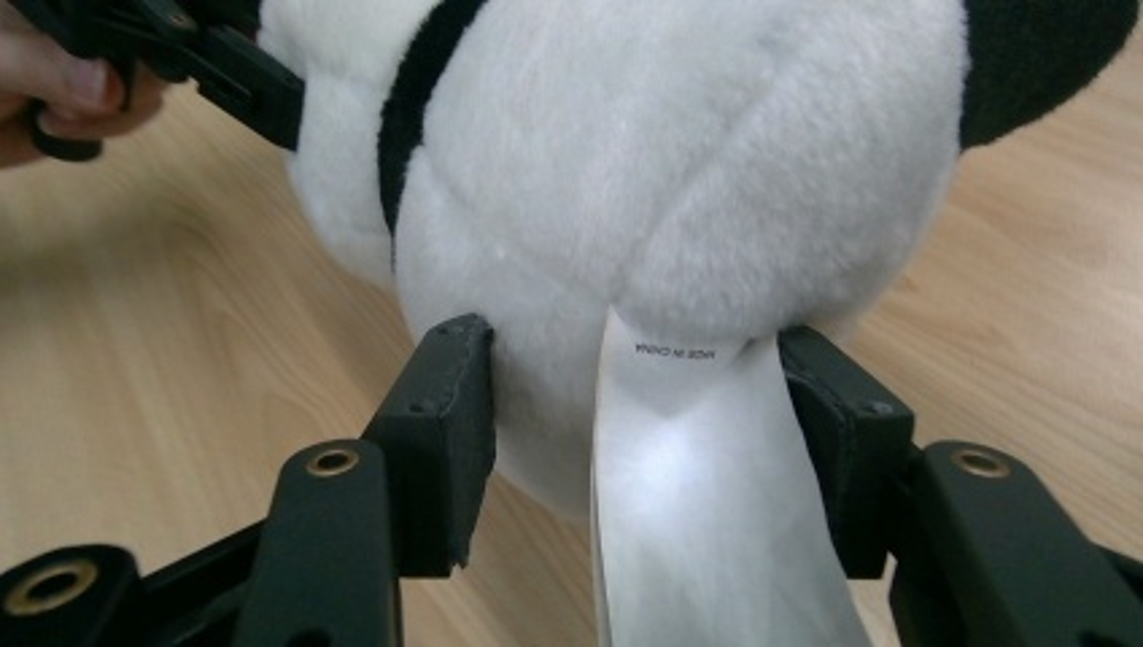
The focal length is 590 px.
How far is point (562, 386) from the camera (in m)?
0.098
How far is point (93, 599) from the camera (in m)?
0.052
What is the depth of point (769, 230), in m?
0.080
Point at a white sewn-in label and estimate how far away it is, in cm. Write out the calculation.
Position in the image: (702, 497)
Opposite edges: (591, 478), (815, 478)
Size in the image = 815 − 591 = 224 px
Physical size ≈ 2.8 cm
Distance = focal length × physical size / size in the image = 590 × 2.8 / 224 = 7.4 cm
